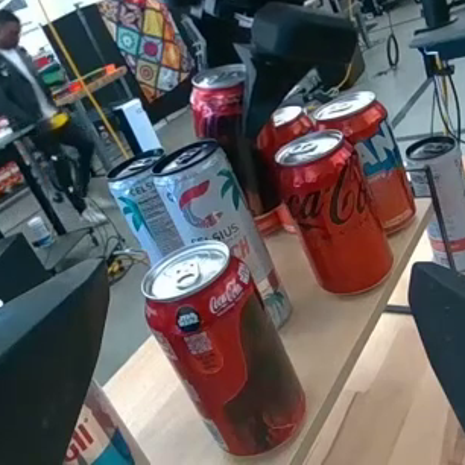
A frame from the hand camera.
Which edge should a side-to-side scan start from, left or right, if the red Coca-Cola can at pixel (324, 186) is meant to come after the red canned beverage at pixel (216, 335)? left
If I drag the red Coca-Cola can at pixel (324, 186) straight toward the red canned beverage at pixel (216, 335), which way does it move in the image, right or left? left
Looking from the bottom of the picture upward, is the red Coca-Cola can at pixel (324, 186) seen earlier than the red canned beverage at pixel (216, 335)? no
